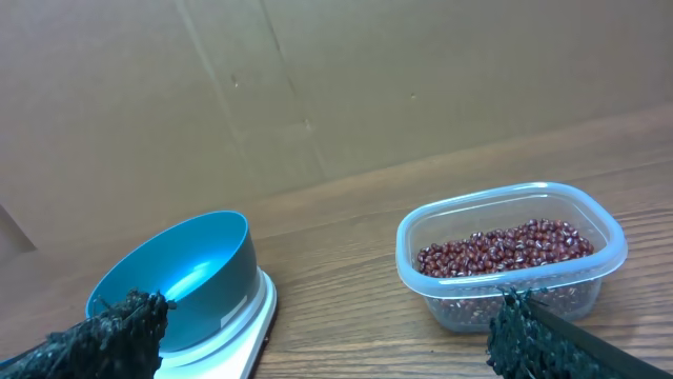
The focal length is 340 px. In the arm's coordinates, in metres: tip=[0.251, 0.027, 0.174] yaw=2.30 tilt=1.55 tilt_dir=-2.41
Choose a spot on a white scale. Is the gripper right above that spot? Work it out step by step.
White scale: pixel (223, 357)
Going straight down, the gripper lands: below the image
Offset right in the image ≈ -0.161 m
Offset up in the image ≈ 0.143 m
Image right, in the arm's axes = (cos(yaw), sin(yaw)) = (cos(2.30), sin(2.30)) = (-0.666, 0.746)
Image up, in the arm's axes = (-sin(yaw), cos(yaw)) = (-0.746, -0.666)
Move = offset right · image right + offset up · image up = -0.161 · (-0.666, 0.746) + 0.143 · (-0.746, -0.666) = (0.001, -0.215) m
Target = tip + move = (0.251, 0.027) + (0.001, -0.215) = (0.252, -0.188) m
Distance to move = √(0.001² + (-0.215)²) = 0.215 m
Lined up (within 0.02 m)? 0.215 ≥ 0.02, so no
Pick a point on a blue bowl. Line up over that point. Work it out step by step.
Blue bowl: pixel (195, 263)
Going straight down, the gripper lands: below the image
Offset right in the image ≈ -0.225 m
Offset up in the image ≈ 0.266 m
Image right, in the arm's axes = (cos(yaw), sin(yaw)) = (cos(2.30), sin(2.30)) = (-0.666, 0.746)
Image up, in the arm's axes = (-sin(yaw), cos(yaw)) = (-0.746, -0.666)
Move = offset right · image right + offset up · image up = -0.225 · (-0.666, 0.746) + 0.266 · (-0.746, -0.666) = (-0.049, -0.345) m
Target = tip + move = (0.251, 0.027) + (-0.049, -0.345) = (0.202, -0.318) m
Distance to move = √((-0.049)² + (-0.345)²) = 0.348 m
Lined up before moving (within 0.02 m)? 0.348 ≥ 0.02, so no
